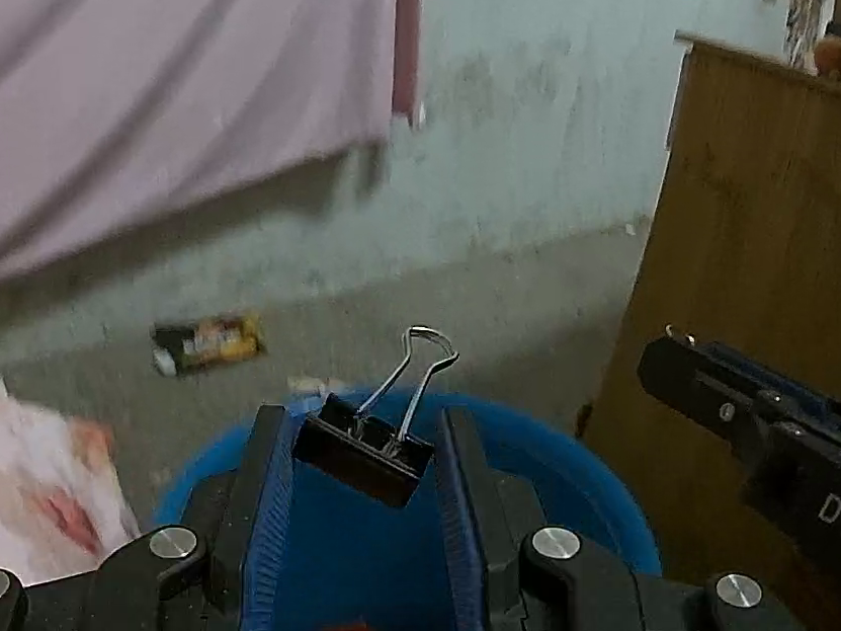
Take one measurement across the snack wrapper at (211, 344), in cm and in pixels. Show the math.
Real size ≈ 22.2 cm
Edge pixels: (153, 353), (261, 337)
Apparent size = √((261 - 153)² + (353 - 337)²) = 109 px
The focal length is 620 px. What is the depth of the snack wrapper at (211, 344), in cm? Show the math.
Depth = focal length · real size / apparent size = 620 · 22.2 / 109 = 126.3 cm
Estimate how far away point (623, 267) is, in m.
1.73
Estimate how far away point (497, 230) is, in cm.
166.2
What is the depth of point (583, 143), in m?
1.72
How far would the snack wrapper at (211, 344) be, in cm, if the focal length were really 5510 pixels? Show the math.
Depth = focal length · real size / apparent size = 5510 · 22.2 / 109 = 1122.2 cm
